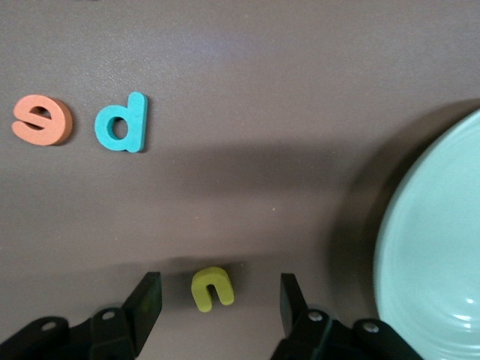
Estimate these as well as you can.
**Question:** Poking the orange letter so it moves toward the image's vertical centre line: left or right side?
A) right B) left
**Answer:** B)

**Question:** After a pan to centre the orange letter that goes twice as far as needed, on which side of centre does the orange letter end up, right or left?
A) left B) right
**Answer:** B)

